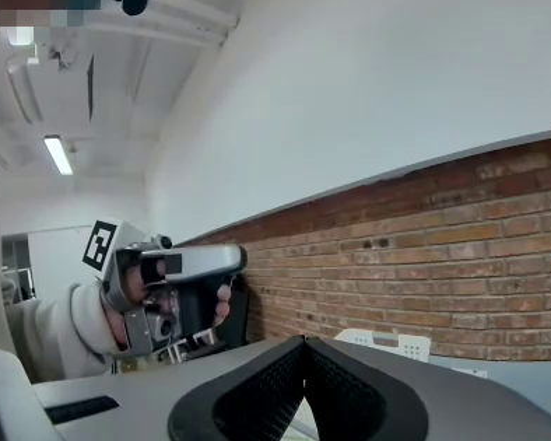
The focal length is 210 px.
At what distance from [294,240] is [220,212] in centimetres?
60.2

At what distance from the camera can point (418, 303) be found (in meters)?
0.615

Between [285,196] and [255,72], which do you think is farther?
[255,72]

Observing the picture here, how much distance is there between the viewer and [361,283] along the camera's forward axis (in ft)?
2.632

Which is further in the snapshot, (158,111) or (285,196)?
(158,111)

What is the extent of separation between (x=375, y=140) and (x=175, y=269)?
0.635m

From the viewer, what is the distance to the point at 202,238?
84.70 inches

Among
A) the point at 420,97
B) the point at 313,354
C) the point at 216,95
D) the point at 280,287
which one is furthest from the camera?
the point at 216,95

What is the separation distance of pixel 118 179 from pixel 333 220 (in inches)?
180.41

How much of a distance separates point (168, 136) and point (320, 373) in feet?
9.961

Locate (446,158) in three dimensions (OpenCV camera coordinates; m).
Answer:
(0.466, -0.179, 0.462)

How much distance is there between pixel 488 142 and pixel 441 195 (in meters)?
0.236

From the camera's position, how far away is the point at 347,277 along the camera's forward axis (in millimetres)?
854

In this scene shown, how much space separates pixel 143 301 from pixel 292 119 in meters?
0.857

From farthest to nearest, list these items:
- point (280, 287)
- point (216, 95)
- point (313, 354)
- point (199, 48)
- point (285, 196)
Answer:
point (199, 48) → point (216, 95) → point (280, 287) → point (285, 196) → point (313, 354)

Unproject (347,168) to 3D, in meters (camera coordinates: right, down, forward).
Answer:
(0.239, -0.177, 0.673)

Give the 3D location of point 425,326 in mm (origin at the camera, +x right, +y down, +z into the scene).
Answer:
(532, 383, 590)

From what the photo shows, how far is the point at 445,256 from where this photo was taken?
21.55 inches

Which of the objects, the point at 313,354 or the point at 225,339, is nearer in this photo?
the point at 313,354

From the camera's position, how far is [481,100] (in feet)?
1.119

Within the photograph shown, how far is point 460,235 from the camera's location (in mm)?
508

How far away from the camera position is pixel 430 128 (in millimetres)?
458

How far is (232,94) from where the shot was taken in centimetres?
124.3
